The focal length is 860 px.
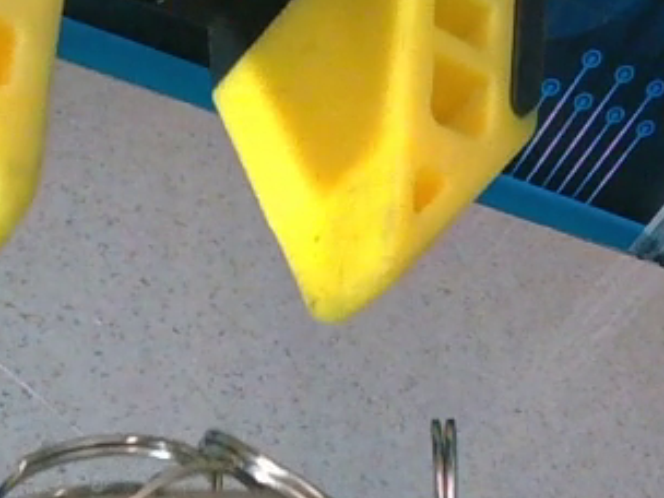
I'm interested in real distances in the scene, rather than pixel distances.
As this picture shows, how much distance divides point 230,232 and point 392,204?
0.454 metres

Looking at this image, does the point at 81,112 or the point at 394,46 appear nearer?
the point at 394,46

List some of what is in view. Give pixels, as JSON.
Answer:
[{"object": "keyring", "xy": [446, 466]}]

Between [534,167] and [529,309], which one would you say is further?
[534,167]

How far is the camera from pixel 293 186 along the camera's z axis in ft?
0.397

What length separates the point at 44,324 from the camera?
0.440m

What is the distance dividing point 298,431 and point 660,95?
49.3cm

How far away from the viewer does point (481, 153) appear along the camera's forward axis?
0.368 feet

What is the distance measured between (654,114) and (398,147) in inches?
28.75

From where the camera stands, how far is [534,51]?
12.1cm

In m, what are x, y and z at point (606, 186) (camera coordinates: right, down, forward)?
(0.271, -0.062, 0.820)

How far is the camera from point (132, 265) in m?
0.494

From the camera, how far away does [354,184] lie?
0.108 m

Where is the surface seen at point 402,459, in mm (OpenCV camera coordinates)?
(40, 116, 473)

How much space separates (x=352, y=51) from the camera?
0.380 feet

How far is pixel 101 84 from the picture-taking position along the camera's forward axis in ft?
1.987

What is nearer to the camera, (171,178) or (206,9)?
(206,9)

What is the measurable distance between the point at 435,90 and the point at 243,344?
0.385m
